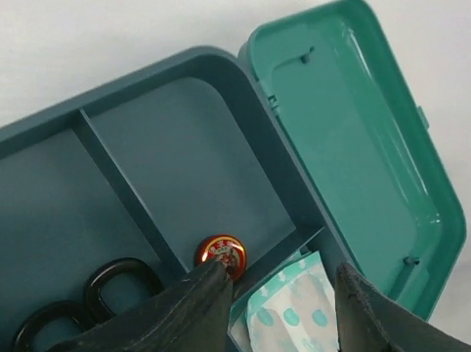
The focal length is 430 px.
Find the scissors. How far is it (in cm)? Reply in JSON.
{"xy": [91, 312], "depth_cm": 18.0}
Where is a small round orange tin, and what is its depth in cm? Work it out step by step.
Location: (223, 248)
Endpoints: (200, 244), (246, 264)
Size in pixels = √((246 - 200)² + (264 - 244)²) = 50 px
Physical size ≈ 2.5 cm
Distance = focal length × physical size / size in pixels = 430 × 2.5 / 50 = 21.5 cm
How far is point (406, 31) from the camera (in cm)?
46.9
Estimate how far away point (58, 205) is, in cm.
17.8
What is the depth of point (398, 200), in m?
0.340
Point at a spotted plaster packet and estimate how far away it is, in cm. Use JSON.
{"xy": [292, 324], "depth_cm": 23.3}
